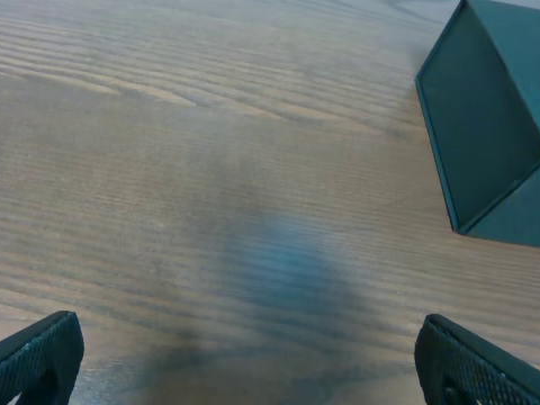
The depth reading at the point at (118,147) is 25 cm.
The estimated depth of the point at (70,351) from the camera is 9 cm.
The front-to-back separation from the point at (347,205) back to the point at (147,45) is 7 cm.
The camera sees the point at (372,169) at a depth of 29 cm.
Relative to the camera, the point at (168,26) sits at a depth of 35 cm.
